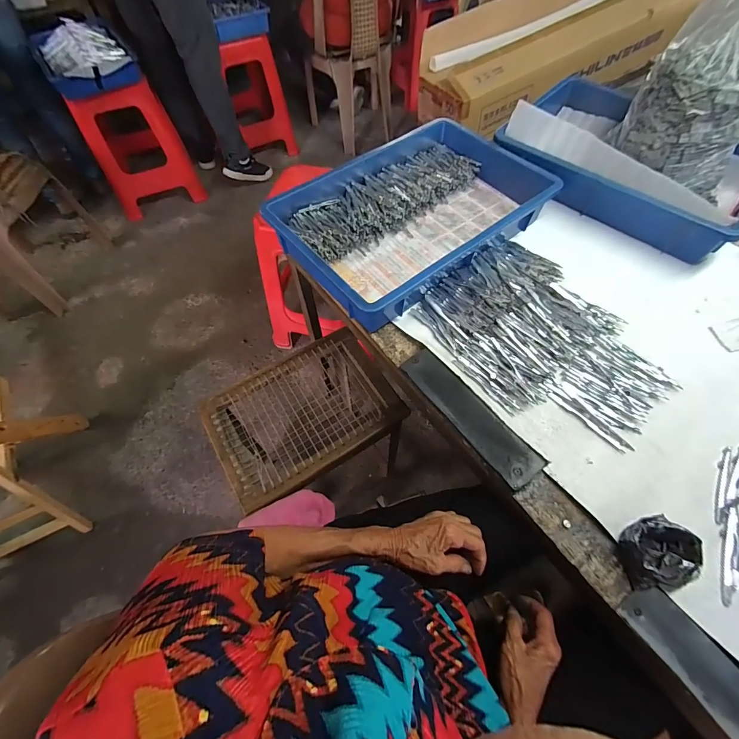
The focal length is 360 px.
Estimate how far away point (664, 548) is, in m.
0.360
